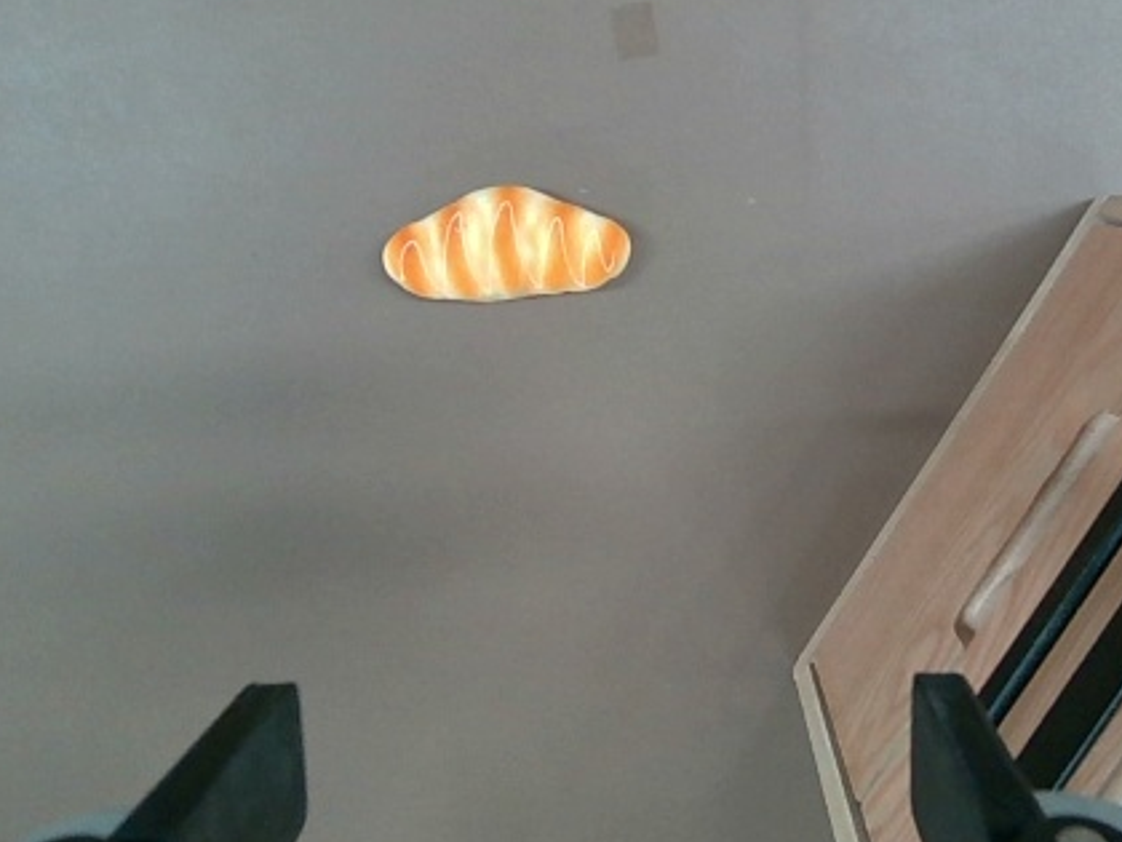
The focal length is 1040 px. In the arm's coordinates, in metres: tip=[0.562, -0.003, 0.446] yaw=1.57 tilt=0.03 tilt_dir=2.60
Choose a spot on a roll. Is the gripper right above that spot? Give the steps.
Roll: pixel (506, 249)
Spot straight below the gripper: (641, 296)
Error right in the image ~ -0.074 m
Error up in the image ~ 0.029 m
Image right, in the arm's axes = (cos(yaw), sin(yaw)) = (cos(1.57), sin(1.57)) = (0.001, 1.000)
Image up, in the arm's axes = (-sin(yaw), cos(yaw)) = (-1.000, 0.001)
Move = error right * image right + error up * image up = -0.074 * (0.001, 1.000) + 0.029 * (-1.000, 0.001) = (-0.029, -0.074) m
New position = tip + move = (0.562, -0.003) + (-0.029, -0.074) = (0.533, -0.077) m
Length of the move = sqrt((-0.029)**2 + (-0.074)**2) = 0.079 m
Lined up (within 0.02 m)? 0.079 >= 0.02, so no
